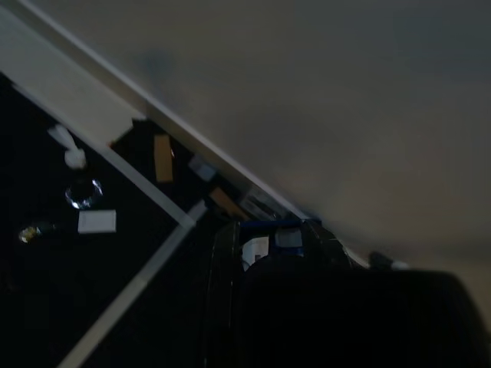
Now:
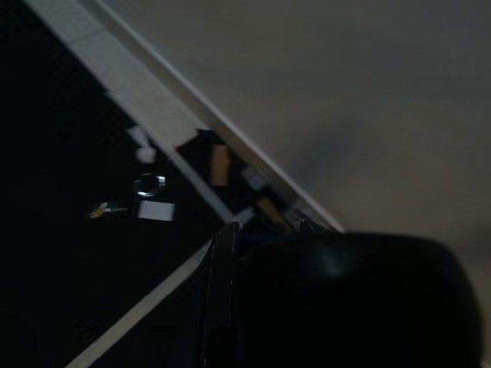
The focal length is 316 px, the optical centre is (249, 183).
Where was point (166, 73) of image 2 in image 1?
[84, 56]
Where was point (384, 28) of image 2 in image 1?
[327, 9]
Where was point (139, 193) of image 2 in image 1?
[73, 205]
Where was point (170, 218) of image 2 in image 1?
[114, 227]
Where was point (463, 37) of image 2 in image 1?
[415, 21]
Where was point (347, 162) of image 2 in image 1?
[298, 150]
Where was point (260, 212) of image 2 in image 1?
[214, 205]
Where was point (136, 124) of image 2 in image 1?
[57, 122]
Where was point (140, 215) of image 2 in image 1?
[79, 229]
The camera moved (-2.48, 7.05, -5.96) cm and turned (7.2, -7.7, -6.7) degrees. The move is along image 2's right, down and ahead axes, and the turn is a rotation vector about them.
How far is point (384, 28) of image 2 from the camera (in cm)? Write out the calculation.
Match in image 1: (327, 9)
Lens distortion: small
Corrected for the turn = (327, 9) rotated by (-7.2, 7.7, 6.7) degrees = (385, 63)
Parallax in y = 63 - 28 = 35 px
Pixels from centre = 63 - 183 = -120 px
Depth = (focal length · move down - pixels from centre · move ahead) / parallax = (316 · 7.05 - (-120) · (-5.96)) / 35 = (2227.8 - 715.2) / 35 = 1512.6 / 35 = 43.2 cm
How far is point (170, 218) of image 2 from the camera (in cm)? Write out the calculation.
Match in image 1: (114, 227)
Lens distortion: small
Corrected for the turn = (114, 227) rotated by (-7.2, 7.7, 6.7) degrees = (153, 252)
Parallax in y = 252 - 218 = 34 px
Pixels from centre = 252 - 183 = 69 px
Depth = (focal length · move down - pixels from centre · move ahead) / parallax = (316 · 7.05 - 69 · (-5.96)) / 34 = (2227.8 - (-411.24)) / 34 = 2639.04 / 34 = 77.6 cm
